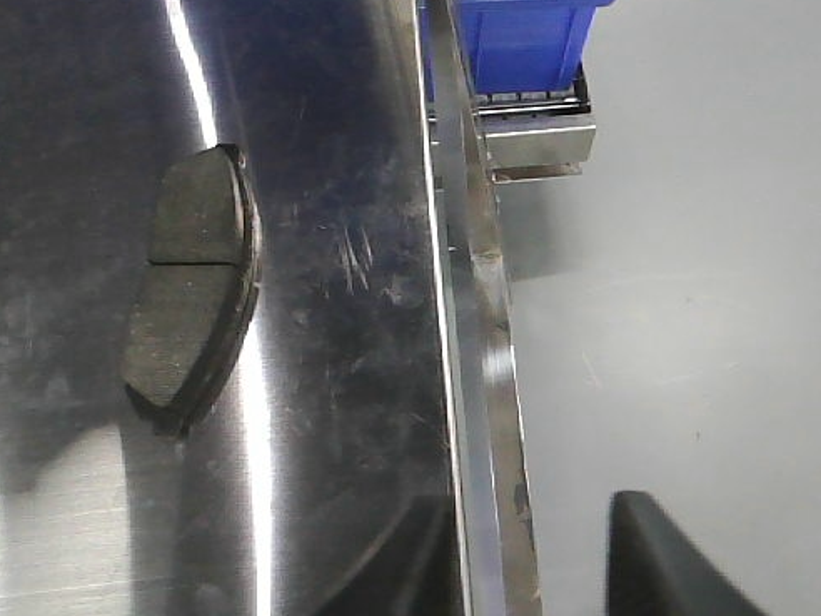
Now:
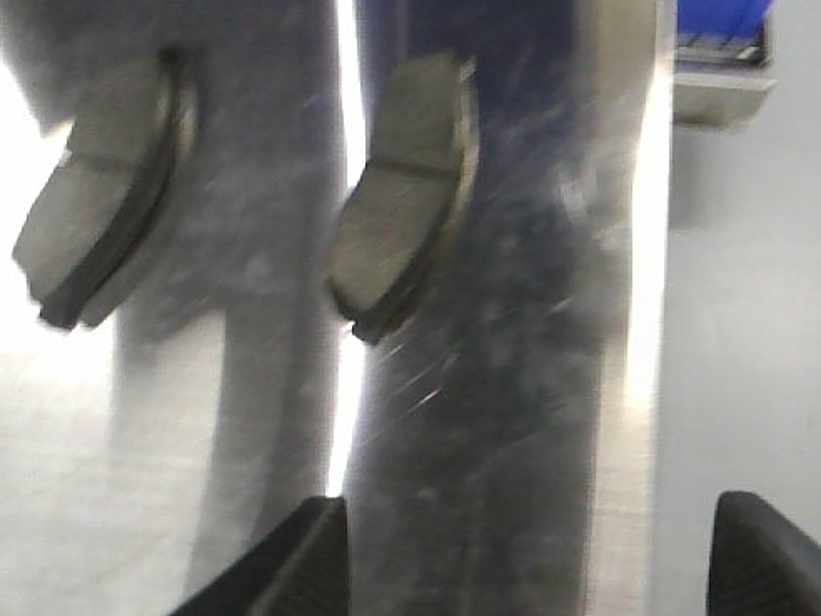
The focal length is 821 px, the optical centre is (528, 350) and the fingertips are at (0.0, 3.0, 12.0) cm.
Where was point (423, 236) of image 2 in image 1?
[212, 325]
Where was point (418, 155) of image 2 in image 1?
[199, 249]
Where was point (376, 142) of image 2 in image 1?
[156, 244]
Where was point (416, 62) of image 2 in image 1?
[187, 162]
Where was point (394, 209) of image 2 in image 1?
[180, 305]
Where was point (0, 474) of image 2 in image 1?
out of view
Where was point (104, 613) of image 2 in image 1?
out of view
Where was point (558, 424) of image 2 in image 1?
[368, 477]
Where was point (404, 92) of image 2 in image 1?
[178, 192]
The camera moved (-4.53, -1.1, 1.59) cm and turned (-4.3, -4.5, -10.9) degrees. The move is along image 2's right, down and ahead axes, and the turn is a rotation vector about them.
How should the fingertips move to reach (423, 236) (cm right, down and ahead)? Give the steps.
Same point in image 1: (212, 325)
Lens distortion: small
Without the rotation = (212, 325) rotated by (4.3, 4.5, 10.9) degrees = (297, 213)
Parallax in x = 297 - 423 = -126 px
Pixels from centre = 297 - 528 = -231 px
Depth = (focal length × move right - pixels from centre × move ahead) / parallax = (821 × (-4.53) - (-231) × 1.59) / (-126) = (-3719.13 - (-367.29)) / (-126) = -3351.84 / (-126) = 26.6 cm
Right of the camera = (x - centre x) × depth / focal length = (423 - 528) × 26.6 / 821 = -3.4 cm
Down from the camera = (y - centre y) × depth / focal length = (236 - 350) × 26.6 / 821 = -3.7 cm
From the fingertips = (right, down, depth) - fingertips = (-3.4, -3.7, 26.6) - (0.0, 3.0, 12.0) = (-3.4, -6.7, 14.6) cm
Would closing now pinch that exact spot? no
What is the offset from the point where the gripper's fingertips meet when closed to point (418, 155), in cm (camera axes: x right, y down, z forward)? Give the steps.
Same point in image 1: (199, 249)
Lens distortion: small
Without the rotation = (199, 249) rotated by (4.3, 4.5, 10.9) degrees = (297, 136)
Parallax in x = 297 - 418 = -121 px
Pixels from centre = 297 - 528 = -231 px
Depth = (focal length × move right - pixels from centre × move ahead) / parallax = (821 × (-4.53) - (-231) × 1.59) / (-121) = (-3719.13 - (-367.29)) / (-121) = -3351.84 / (-121) = 27.7 cm
Right of the camera = (x - centre x) × depth / focal length = (418 - 528) × 27.7 / 821 = -3.7 cm
Down from the camera = (y - centre y) × depth / focal length = (155 - 350) × 27.7 / 821 = -6.6 cm
From the fingertips = (right, down, depth) - fingertips = (-3.7, -6.6, 27.7) - (0.0, 3.0, 12.0) = (-3.7, -9.6, 15.7) cm
Would closing now pinch that exact spot? no
